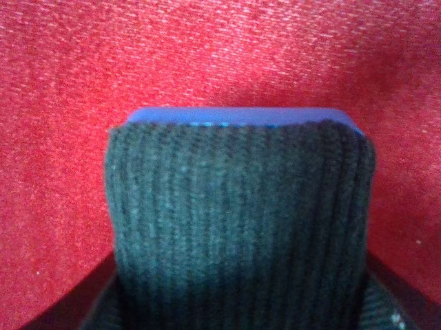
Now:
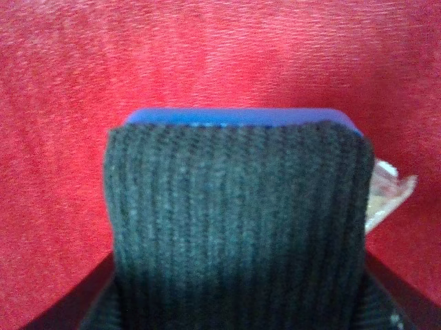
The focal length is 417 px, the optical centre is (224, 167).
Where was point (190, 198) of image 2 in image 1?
moved
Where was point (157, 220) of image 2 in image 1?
moved
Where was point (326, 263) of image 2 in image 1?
on the gripper
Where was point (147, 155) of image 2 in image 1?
moved
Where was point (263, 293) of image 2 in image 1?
moved
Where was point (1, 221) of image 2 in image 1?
hidden
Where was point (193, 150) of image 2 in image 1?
moved
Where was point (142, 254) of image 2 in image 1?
moved
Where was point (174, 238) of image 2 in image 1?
moved
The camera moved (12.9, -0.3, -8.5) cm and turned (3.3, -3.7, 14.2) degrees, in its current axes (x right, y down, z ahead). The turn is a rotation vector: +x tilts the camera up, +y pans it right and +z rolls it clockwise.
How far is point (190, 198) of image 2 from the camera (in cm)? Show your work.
Same point in image 1: it moved, so can't triangulate
Depth ≈ 7.9 cm
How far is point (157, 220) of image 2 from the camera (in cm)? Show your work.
Same point in image 1: it moved, so can't triangulate
Depth ≈ 8.1 cm
